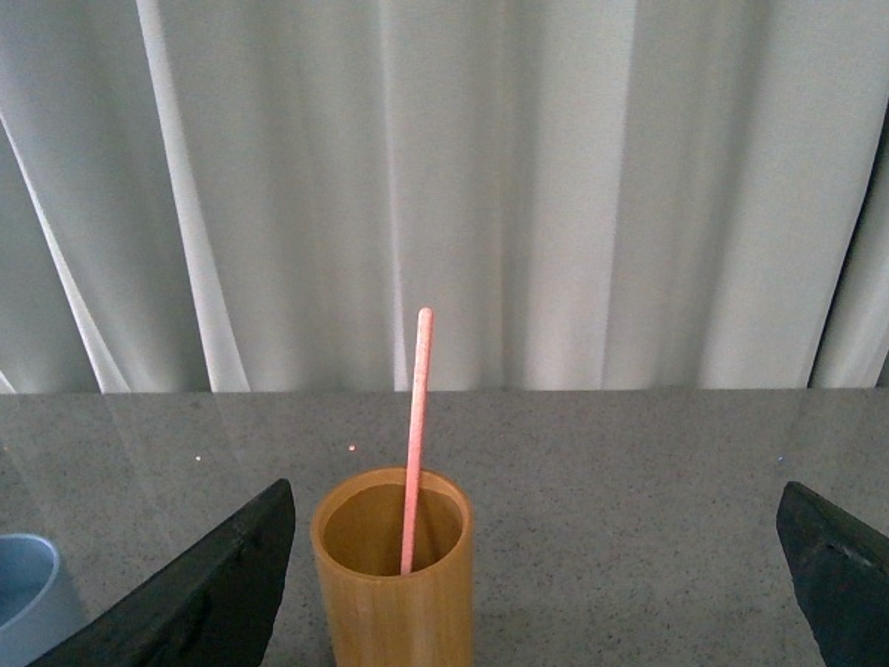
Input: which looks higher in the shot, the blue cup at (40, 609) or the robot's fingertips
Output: the robot's fingertips
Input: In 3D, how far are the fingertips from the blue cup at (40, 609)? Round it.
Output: 30 centimetres
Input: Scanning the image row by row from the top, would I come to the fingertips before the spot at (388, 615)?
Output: yes
